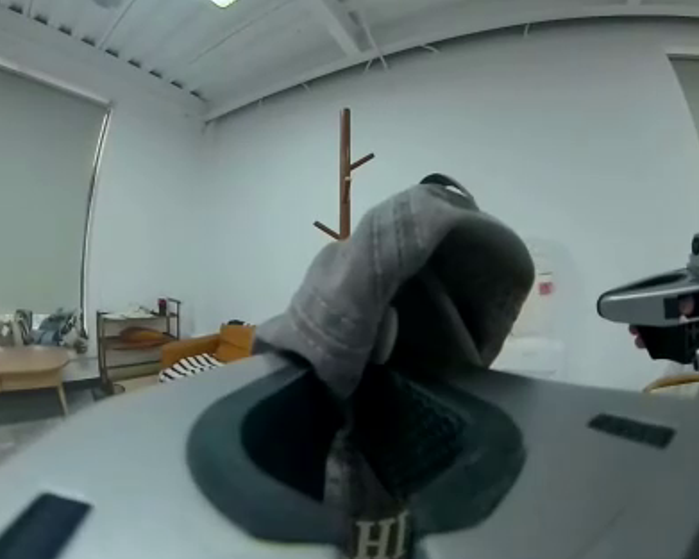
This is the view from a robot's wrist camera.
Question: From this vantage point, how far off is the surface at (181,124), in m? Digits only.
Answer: 2.15

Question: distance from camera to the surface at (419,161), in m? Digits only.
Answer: 1.54

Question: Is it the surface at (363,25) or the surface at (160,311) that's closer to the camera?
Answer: surface at (363,25)

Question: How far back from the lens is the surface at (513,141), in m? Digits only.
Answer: 1.27

